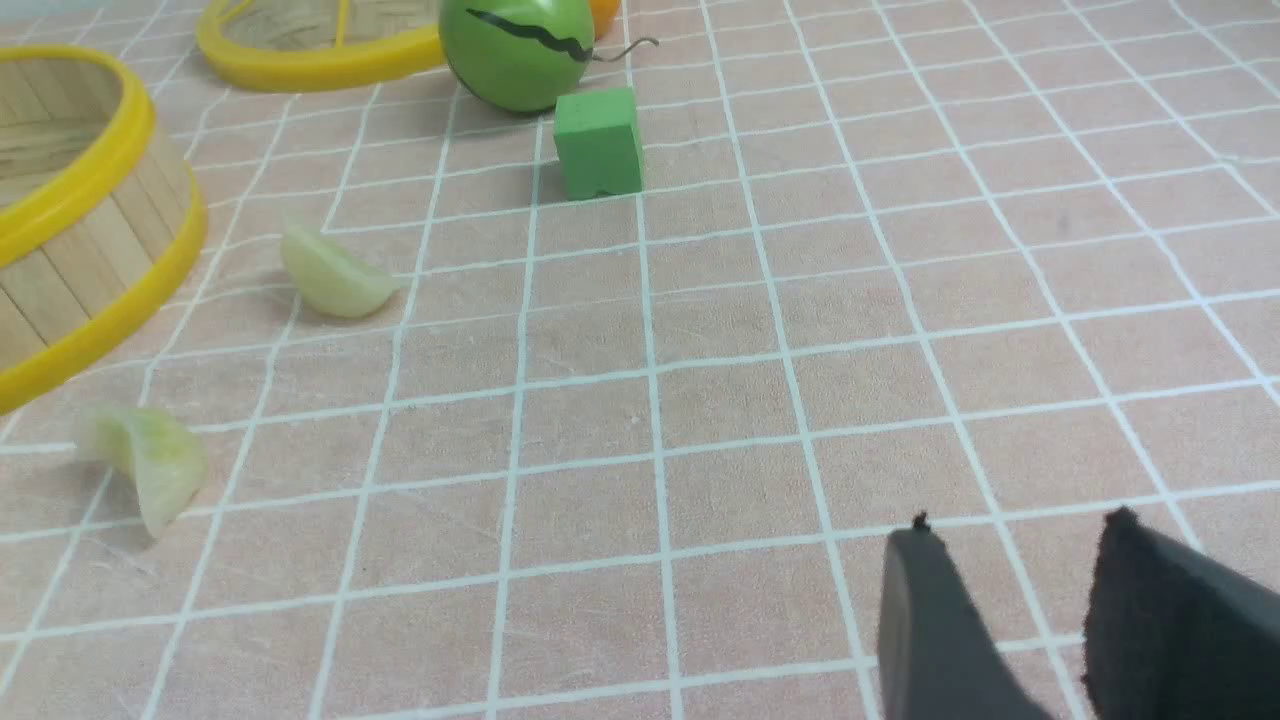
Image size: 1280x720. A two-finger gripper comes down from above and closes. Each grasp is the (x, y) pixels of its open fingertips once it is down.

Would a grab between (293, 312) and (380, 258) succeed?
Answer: Yes

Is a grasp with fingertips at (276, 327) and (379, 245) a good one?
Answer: Yes

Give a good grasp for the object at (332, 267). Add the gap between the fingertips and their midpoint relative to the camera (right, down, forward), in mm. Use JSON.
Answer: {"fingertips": [[291, 321], [372, 252]], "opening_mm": 48, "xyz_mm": [-136, -38, 380]}

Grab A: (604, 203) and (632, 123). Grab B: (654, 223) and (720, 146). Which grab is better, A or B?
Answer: A

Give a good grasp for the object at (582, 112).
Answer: [[544, 168], [665, 155]]

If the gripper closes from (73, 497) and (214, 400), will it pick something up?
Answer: Yes

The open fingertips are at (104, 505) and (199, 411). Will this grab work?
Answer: Yes

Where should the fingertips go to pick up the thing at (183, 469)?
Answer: [[78, 489], [210, 407]]

